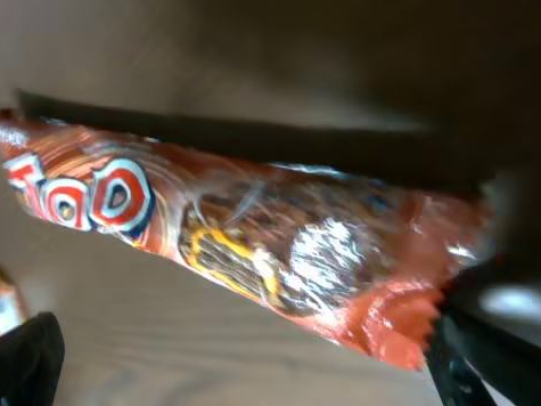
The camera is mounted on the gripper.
Input: At what distance from the camera does pixel column 175, row 155 appear?
Output: 9.9 cm
Input: Find the depth of pixel column 93, row 313.
Output: 19.6 cm
Input: Which is further off, pixel column 111, row 344 or pixel column 154, row 53?
Output: pixel column 111, row 344
Input: Which of pixel column 365, row 106 or pixel column 215, row 329 is the shorter distance from the camera?
Output: pixel column 365, row 106
Input: Report the depth value at pixel column 248, row 66.
Output: 8.5 cm
